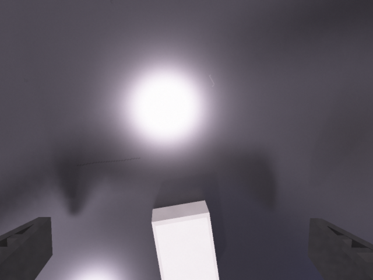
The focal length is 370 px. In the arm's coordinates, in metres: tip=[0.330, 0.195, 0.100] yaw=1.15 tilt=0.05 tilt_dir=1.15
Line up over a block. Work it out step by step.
Block: pixel (185, 242)
Spot straight below the gripper: (180, 230)
Error right in the picture ≈ 0.002 m
Error up in the picture ≈ -0.005 m
Picture right, in the arm's axes = (cos(yaw), sin(yaw)) = (cos(1.15), sin(1.15)) = (0.408, 0.913)
Picture up, in the arm's axes = (-sin(yaw), cos(yaw)) = (-0.913, 0.408)
Move = error right · picture right + error up · picture up = 0.002 · (0.408, 0.913) + (-0.005) · (-0.913, 0.408) = (0.005, 0.000) m
New position = tip + move = (0.330, 0.195) + (0.005, 0.000) = (0.335, 0.195) m
Length of the move = √(0.005² + 0.000²) = 0.005 m
Lined up before the move (within 0.02 m)? 0.005 < 0.02, so yes
